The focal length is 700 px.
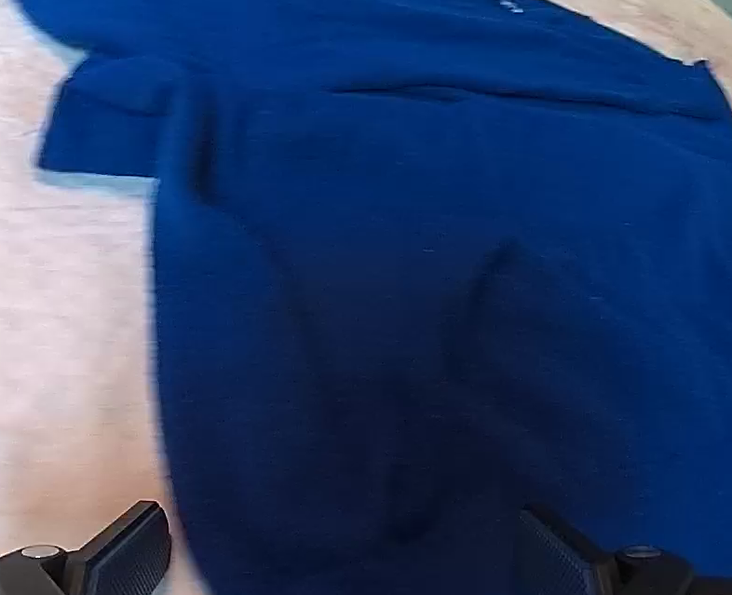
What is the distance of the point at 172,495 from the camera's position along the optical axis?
151mm

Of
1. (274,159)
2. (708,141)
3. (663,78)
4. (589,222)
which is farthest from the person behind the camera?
(663,78)

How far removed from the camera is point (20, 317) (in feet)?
0.57

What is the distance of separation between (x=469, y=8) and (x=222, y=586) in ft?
1.37

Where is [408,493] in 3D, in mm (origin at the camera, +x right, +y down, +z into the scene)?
(10, 47, 164)

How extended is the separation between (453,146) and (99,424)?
181 mm

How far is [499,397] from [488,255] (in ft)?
0.20

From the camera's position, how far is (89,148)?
22.1cm

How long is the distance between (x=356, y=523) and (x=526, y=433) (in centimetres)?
5.9

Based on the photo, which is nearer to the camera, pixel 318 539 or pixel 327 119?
pixel 318 539

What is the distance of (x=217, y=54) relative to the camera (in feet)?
0.93

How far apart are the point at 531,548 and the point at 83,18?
0.28 metres

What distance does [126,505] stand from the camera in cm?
14.9

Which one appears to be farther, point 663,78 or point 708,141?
point 663,78

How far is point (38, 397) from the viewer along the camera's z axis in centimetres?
16.0

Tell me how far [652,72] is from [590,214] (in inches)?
9.20

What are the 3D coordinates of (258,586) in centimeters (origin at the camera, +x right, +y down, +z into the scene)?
(-2.3, 6.2, 14.0)

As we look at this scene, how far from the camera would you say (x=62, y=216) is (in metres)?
0.21

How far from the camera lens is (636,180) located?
0.30 meters

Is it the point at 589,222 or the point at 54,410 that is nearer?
the point at 54,410

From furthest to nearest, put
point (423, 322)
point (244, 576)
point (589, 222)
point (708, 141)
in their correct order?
point (708, 141)
point (589, 222)
point (423, 322)
point (244, 576)

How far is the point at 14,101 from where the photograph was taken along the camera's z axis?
0.24 m

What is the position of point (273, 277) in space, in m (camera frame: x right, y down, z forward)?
(-0.027, -0.006, 0.200)
